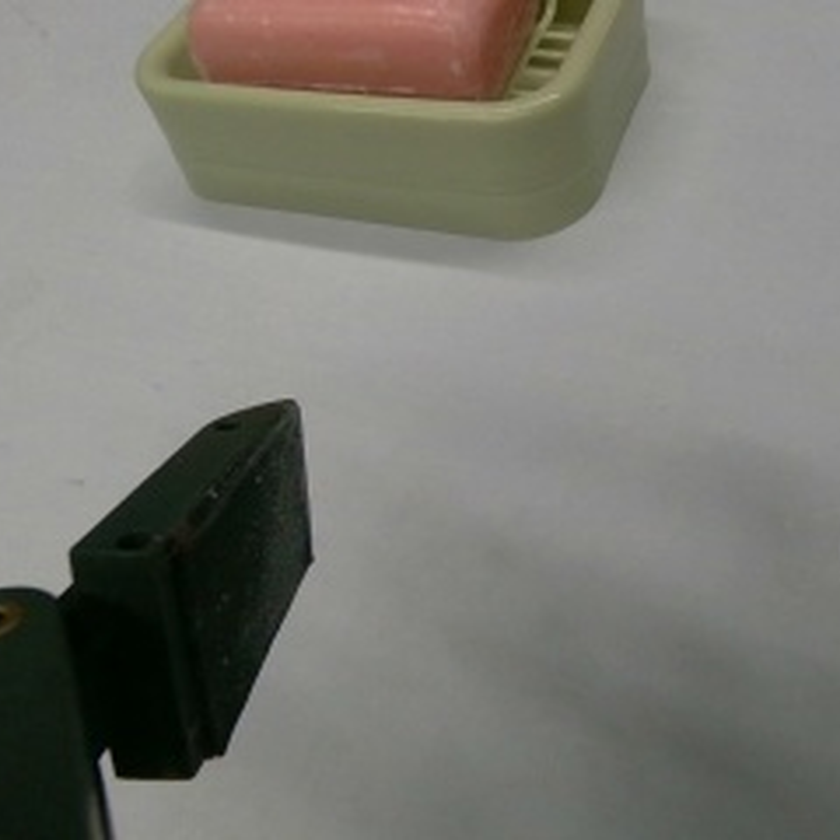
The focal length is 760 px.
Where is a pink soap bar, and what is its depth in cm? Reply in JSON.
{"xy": [397, 47], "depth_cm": 16.9}
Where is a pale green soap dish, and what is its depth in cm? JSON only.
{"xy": [463, 166], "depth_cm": 17.1}
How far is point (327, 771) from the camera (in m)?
0.125
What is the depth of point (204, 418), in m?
0.170
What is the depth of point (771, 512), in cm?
13.8
